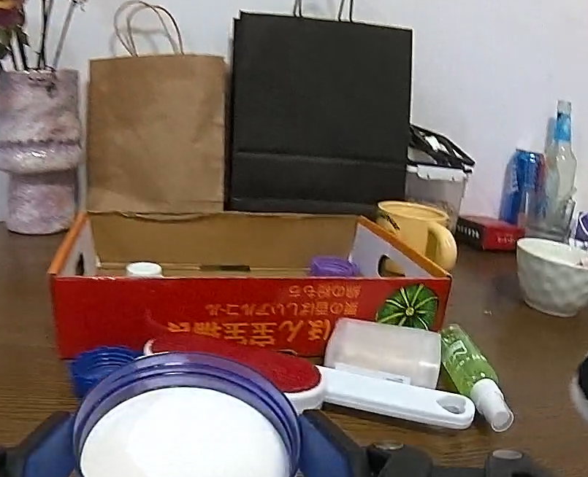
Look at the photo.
> For this image, determine the depth of the brown paper bag. No need to be exact.
30 inches
> The point at (556, 237) is how far from the camera? No need to be exact.
32 inches
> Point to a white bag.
I'd need a view that shows the white bag, and this one doesn't.
> Find an open red box. Give the pixel, then the depth in inches.
(250, 305), 16 inches
> Given 3.6 inches, is the blue lid seen at (185, 459) nearer the camera than that?
no
> Give the pixel coordinates of the black paper bag.
(320, 116)
